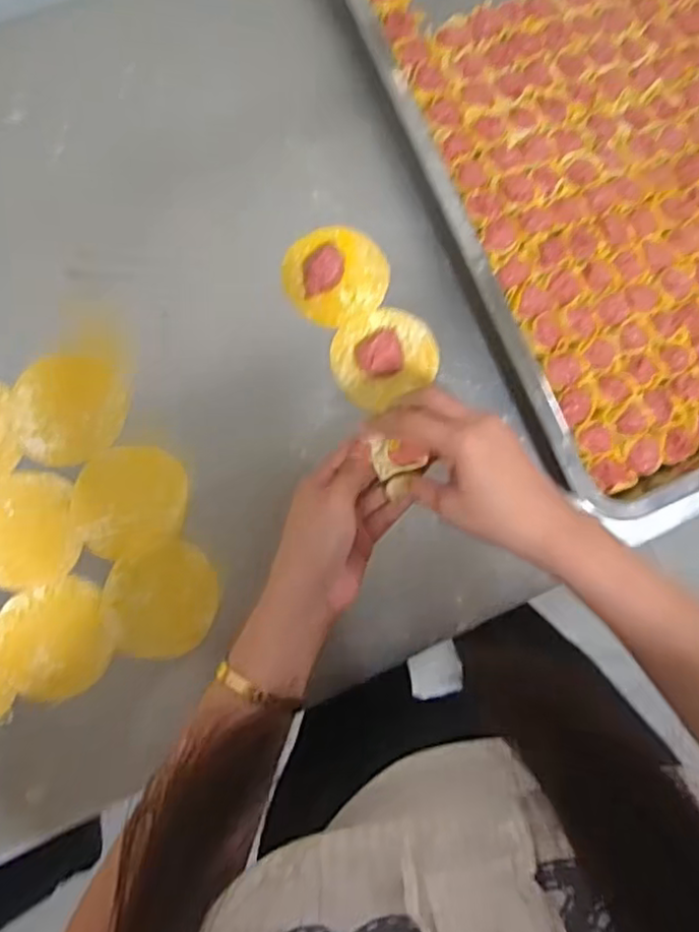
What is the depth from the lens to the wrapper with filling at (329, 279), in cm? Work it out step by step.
Edges: (281, 277), (390, 277)
Physical span across the view ≈ 8.8 cm
Span in pixels = 390 − 281 = 109 px
Focal length ≈ 670 px
Distance from the camera = focal length × physical span ÷ span in pixels = 670 × 8.8 ÷ 109 = 54.1 cm
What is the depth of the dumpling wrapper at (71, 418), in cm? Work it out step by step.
Edges: (59, 353), (59, 469)
Physical span across the view ≈ 8.9 cm
Span in pixels = 469 − 353 = 116 px
Distance from the camera = focal length × physical span ÷ span in pixels = 670 × 8.9 ÷ 116 = 51.4 cm
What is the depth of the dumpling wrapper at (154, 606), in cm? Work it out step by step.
Edges: (171, 539), (171, 660)
Physical span across the view ≈ 8.9 cm
Span in pixels = 660 − 539 = 121 px
Distance from the camera = focal length × physical span ÷ span in pixels = 670 × 8.9 ÷ 121 = 49.3 cm
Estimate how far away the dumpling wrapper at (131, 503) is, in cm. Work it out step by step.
Edges: (118, 445), (117, 561)
Physical span across the view ≈ 8.7 cm
Span in pixels = √((118 − 117)² + (561 − 445)²) = 116 px
Distance from the camera = focal length × physical span ÷ span in pixels = 670 × 8.7 ÷ 116 = 50.2 cm
